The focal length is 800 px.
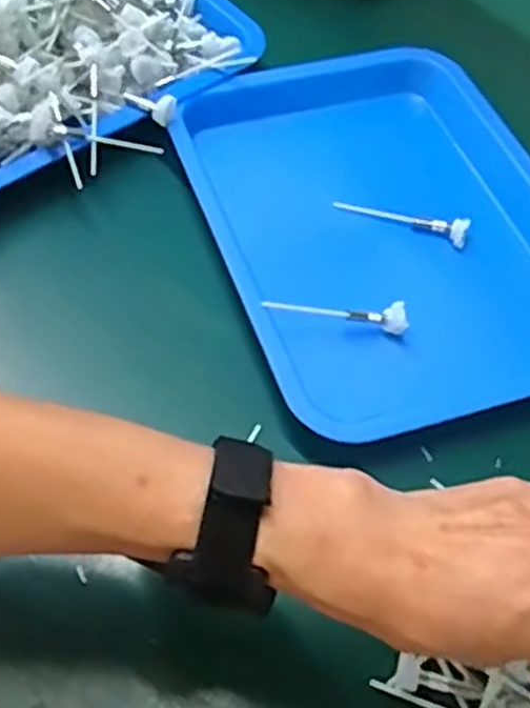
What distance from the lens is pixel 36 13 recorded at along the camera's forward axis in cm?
52.2

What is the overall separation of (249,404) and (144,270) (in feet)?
0.360

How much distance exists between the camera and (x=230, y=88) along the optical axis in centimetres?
55.8

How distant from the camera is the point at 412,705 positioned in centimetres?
37.9

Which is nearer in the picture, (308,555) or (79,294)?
(308,555)

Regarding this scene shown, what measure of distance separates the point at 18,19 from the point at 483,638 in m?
0.457

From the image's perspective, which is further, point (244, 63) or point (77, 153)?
point (244, 63)

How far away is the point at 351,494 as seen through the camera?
12.07 inches

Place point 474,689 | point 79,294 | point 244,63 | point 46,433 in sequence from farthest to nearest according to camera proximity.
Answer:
point 244,63
point 79,294
point 474,689
point 46,433

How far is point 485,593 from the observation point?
0.967 ft

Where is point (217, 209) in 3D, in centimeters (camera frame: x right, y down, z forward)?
(-3.1, -9.2, 50.4)

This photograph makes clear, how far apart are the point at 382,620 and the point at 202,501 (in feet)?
0.247

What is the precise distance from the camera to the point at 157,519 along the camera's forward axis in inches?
11.19

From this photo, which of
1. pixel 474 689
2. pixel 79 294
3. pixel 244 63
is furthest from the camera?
pixel 244 63

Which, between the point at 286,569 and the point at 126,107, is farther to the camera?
the point at 126,107

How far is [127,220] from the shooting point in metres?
0.499

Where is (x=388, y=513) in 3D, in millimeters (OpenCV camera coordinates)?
(45, 59, 306)

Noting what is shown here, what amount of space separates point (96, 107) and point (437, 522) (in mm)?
351

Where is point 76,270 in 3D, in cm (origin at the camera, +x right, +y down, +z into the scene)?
(-11.9, -5.2, 49.0)

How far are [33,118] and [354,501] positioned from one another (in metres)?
0.326

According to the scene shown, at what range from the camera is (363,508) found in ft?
1.000

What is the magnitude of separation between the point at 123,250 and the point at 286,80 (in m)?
0.191

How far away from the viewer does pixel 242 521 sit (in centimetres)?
28.8
